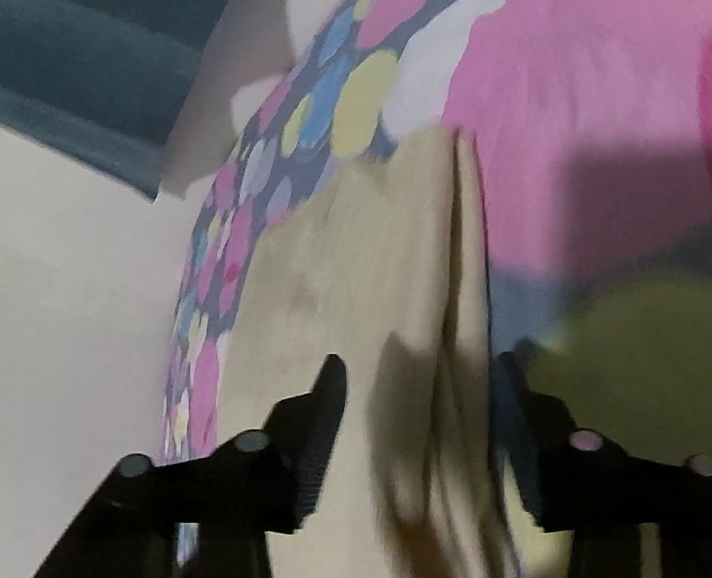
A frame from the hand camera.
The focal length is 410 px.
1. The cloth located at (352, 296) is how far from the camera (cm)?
19.8
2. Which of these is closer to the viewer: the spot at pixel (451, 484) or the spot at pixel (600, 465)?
spot at pixel (600, 465)
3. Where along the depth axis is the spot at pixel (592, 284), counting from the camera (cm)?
11.0
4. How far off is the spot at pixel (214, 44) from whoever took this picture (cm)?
59.7
